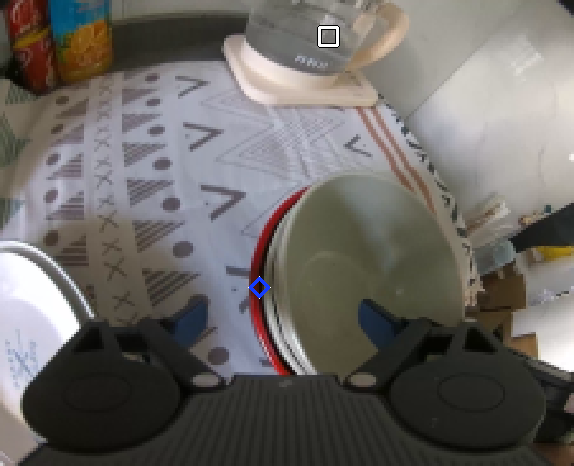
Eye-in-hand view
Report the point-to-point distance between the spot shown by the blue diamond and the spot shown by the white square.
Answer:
approx 0.270 m
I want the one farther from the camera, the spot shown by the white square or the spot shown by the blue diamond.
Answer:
The spot shown by the white square sits farther back.
